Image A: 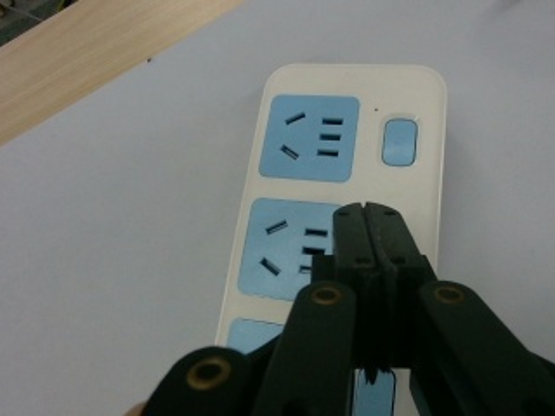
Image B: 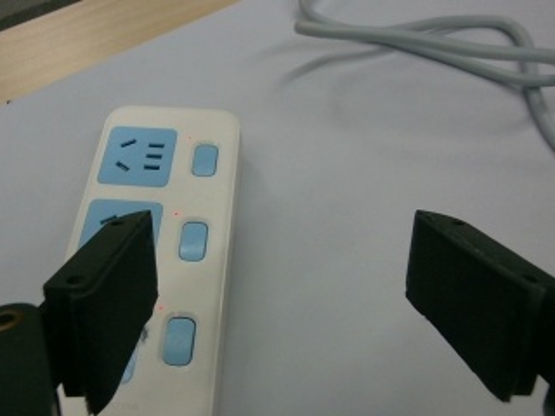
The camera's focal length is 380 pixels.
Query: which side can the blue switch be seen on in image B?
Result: left
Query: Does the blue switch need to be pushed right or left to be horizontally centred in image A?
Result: left
